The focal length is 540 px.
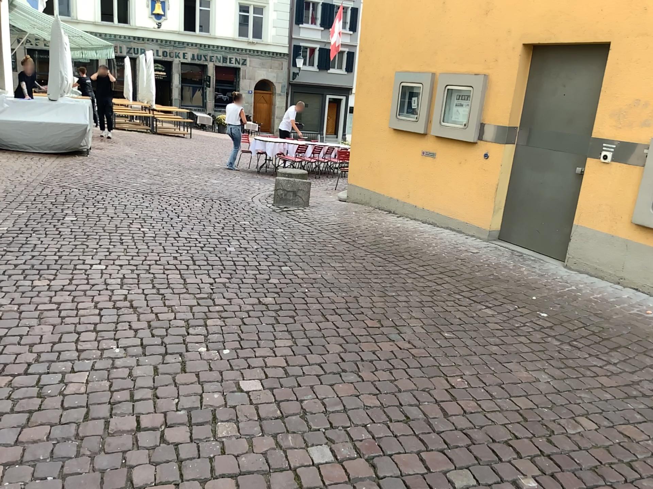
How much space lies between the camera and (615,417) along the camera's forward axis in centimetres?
262

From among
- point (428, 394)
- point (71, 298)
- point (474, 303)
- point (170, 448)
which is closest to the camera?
point (170, 448)

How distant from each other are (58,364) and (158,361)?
1.50 ft

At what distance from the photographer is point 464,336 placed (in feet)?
11.3

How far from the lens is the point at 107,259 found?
4.24 meters

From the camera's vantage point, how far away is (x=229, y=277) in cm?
412

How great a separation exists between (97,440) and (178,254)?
8.49ft

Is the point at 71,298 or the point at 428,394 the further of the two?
the point at 71,298

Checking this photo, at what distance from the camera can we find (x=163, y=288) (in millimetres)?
3752

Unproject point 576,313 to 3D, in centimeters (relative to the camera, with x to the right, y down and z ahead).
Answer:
(190, 51, 405)

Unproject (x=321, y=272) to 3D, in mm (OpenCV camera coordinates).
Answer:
(2, 231, 4516)

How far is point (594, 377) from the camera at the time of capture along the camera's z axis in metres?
3.04

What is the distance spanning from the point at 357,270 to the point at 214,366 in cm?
219

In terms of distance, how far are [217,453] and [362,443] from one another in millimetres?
584

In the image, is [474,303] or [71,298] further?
[474,303]

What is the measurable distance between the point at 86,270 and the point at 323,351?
202cm

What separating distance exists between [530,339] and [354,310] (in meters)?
1.15

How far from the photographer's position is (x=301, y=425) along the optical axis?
7.52 ft

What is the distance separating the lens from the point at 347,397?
8.38 ft

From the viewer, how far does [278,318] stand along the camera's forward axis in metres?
3.43

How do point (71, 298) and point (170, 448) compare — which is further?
point (71, 298)

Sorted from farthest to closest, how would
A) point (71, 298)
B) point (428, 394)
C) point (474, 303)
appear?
point (474, 303) > point (71, 298) > point (428, 394)

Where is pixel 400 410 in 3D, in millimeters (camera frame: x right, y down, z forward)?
(363, 759, 2492)
